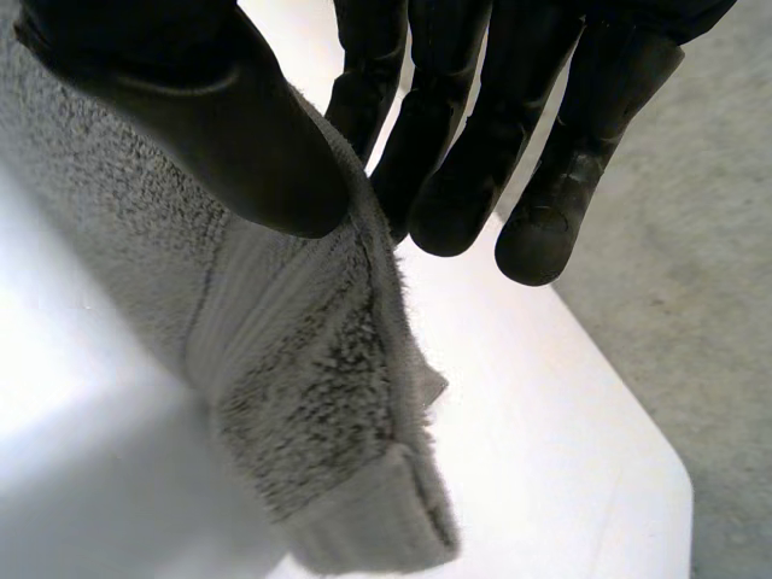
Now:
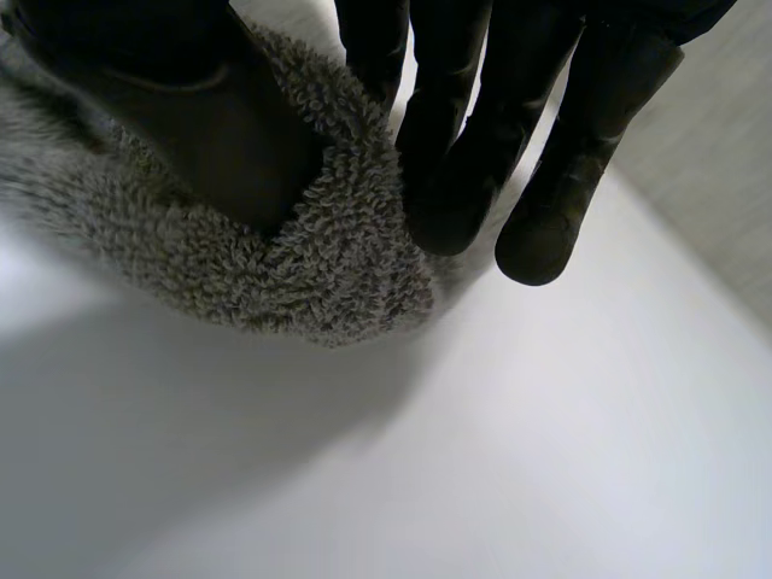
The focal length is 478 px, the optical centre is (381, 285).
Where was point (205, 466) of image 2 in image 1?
[221, 493]
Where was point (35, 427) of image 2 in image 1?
[139, 469]
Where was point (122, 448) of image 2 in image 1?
[179, 481]
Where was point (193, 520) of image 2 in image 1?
[214, 523]
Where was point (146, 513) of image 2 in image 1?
[190, 517]
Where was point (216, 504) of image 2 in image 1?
[226, 515]
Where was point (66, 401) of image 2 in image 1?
[153, 454]
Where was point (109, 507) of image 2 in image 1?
[172, 513]
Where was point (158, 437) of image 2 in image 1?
[198, 475]
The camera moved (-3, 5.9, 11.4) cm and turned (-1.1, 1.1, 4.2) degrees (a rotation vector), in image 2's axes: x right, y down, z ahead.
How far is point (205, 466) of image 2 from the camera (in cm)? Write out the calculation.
Same point in image 1: (221, 493)
Lens distortion: small
With the camera's turn undone = (221, 493) rotated by (1.1, -1.1, -4.2) degrees = (227, 495)
Disparity in y = 495 - 466 = 29 px
Pixels from centre = 495 - 285 = 210 px
Depth = (focal length * move down - pixels from centre * move ahead) / disparity = (478 * 5.9 - 210 * 11.4) / 29 = (2820.2 - 2394) / 29 = 426.2 / 29 = 14.7 cm
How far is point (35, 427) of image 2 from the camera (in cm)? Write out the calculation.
Same point in image 1: (139, 469)
Lens distortion: small
With the camera's turn undone = (139, 469) rotated by (1.1, -1.1, -4.2) degrees = (143, 478)
Disparity in x = 143 - 35 = 108 px
Pixels from centre = 143 - 381 = -238 px
Depth = (focal length * move right - pixels from centre * move ahead) / disparity = (478 * (-3) - (-238) * 11.4) / 108 = (-1434 - (-2713.2)) / 108 = 1279.2 / 108 = 11.8 cm
